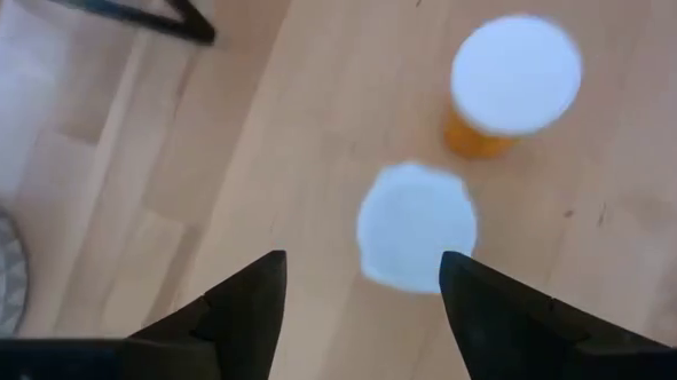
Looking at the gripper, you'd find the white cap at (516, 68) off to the right in this shot.
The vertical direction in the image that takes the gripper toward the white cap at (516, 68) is up.
